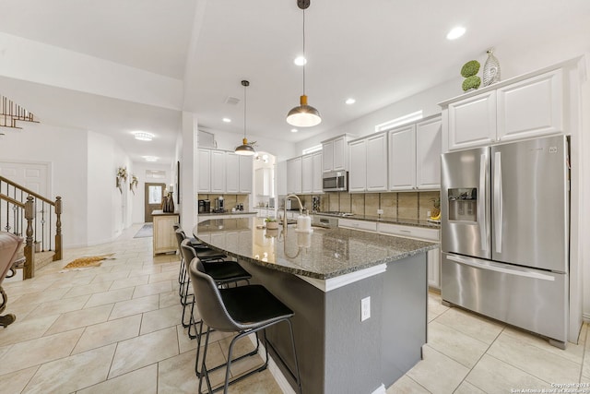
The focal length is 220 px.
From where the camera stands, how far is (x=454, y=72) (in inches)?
117

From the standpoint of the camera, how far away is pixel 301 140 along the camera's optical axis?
6.42 metres

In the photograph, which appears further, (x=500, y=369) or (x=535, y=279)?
(x=535, y=279)

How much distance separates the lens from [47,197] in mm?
5066

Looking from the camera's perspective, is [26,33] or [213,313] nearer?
[213,313]

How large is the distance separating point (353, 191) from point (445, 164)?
72.9 inches

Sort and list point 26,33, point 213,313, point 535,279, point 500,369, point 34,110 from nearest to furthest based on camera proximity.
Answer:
point 213,313, point 500,369, point 535,279, point 26,33, point 34,110

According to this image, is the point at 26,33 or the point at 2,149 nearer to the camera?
the point at 26,33

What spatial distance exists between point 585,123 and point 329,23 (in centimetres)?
268

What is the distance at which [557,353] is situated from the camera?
5.78ft

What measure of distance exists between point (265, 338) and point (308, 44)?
283 cm

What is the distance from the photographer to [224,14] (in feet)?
6.57

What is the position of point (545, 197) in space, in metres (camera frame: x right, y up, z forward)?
(2.13, 0.00, 1.90)

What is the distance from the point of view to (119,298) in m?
2.72

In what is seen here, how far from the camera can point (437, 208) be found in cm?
320

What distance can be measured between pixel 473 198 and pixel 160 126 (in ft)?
19.5

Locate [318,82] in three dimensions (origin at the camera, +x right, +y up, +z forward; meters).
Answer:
(0.34, 1.66, 3.24)

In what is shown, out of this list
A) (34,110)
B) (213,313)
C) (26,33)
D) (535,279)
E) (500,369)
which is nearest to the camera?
(213,313)

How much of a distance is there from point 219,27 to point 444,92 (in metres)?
3.08

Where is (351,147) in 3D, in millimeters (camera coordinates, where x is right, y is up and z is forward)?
(1094, 960, 4293)

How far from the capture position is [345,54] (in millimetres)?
2615

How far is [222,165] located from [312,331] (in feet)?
15.2

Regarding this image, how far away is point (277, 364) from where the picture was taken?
1.53 m
